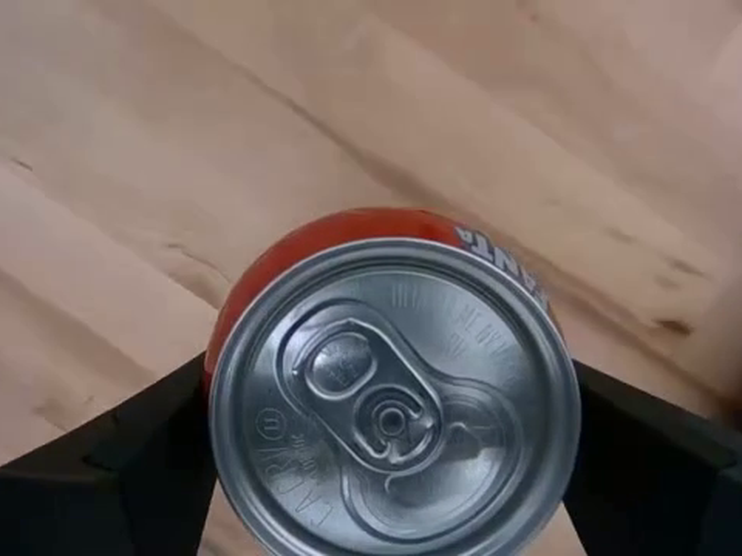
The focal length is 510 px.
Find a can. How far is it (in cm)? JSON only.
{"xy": [391, 372], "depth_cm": 7.4}
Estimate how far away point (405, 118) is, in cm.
20.5
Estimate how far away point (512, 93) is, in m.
0.200
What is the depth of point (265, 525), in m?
0.076
